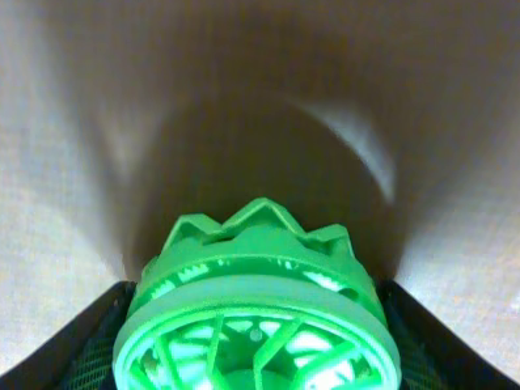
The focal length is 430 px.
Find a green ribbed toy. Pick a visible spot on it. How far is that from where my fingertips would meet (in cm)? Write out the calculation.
Where the fingertips would meet: at (244, 305), depth ≈ 9.5 cm
Green ribbed toy: at (258, 316), depth ≈ 6.4 cm
Ahead = object depth - fingertip depth = 6.4 - 9.5 = -3.1 cm
Right of the fingertips ≈ 0.3 cm
Down from the fingertips ≈ -0.9 cm
Straight-line distance = √(ahead² + right² + down²) = √((-3.1)² + 0.3² + (-0.9)²) = 3.2 cm
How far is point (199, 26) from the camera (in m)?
0.064
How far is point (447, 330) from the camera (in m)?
0.070
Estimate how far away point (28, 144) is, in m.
0.078
